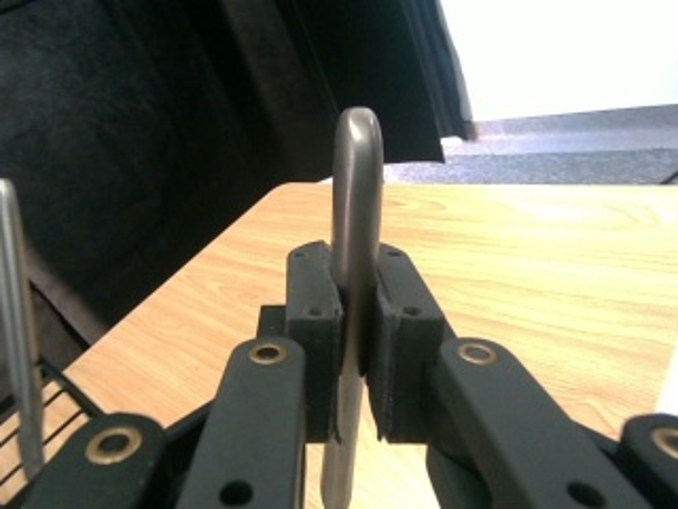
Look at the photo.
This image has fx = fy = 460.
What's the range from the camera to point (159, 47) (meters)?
1.192m
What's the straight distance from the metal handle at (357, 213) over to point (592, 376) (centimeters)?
23.6cm
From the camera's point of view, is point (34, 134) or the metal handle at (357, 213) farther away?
point (34, 134)
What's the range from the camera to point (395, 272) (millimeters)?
94mm
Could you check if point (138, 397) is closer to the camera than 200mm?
no
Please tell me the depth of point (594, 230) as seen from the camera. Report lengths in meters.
0.353m
